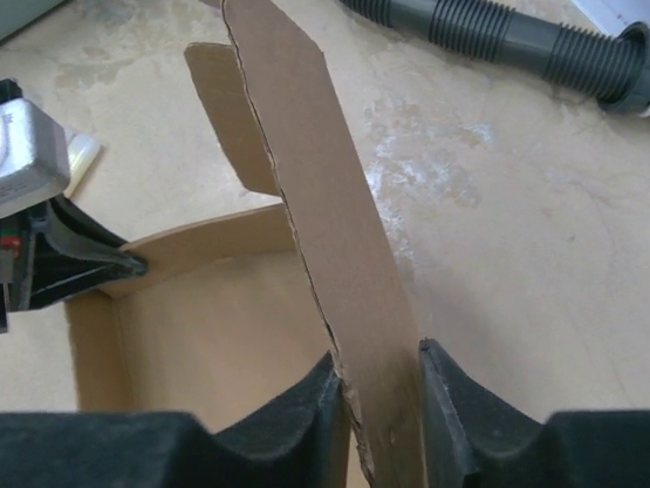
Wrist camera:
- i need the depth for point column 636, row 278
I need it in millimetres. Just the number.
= 366
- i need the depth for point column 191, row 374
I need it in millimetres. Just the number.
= 412
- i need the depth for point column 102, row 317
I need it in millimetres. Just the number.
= 420
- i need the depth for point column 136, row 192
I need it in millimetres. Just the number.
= 460
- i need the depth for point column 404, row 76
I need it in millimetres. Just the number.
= 438
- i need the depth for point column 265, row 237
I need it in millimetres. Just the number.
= 402
